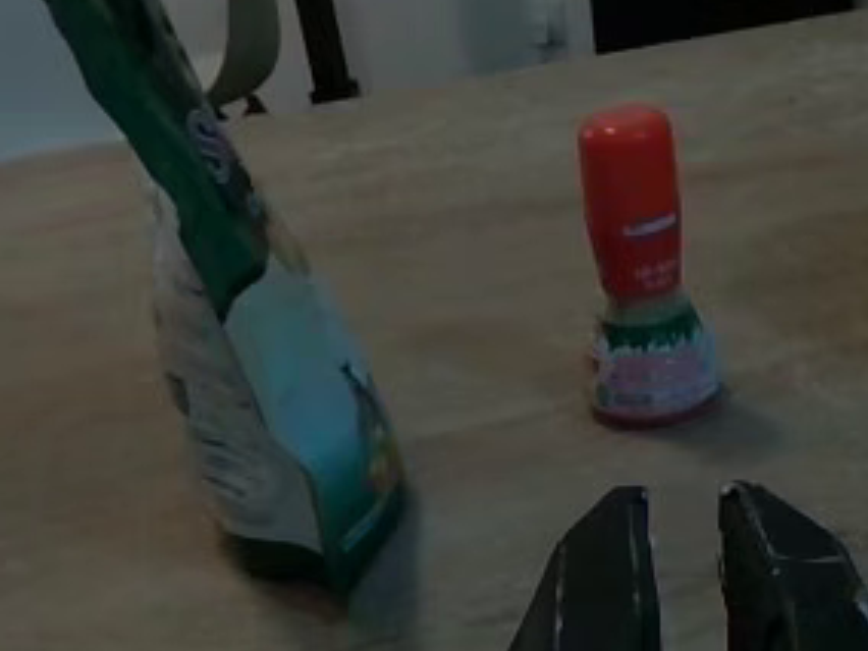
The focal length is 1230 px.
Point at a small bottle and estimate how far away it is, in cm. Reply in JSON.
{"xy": [649, 359], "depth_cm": 35.5}
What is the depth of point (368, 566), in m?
0.321
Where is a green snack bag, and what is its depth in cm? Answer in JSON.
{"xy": [270, 380], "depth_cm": 27.0}
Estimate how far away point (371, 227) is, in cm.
54.1
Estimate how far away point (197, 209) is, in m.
0.243
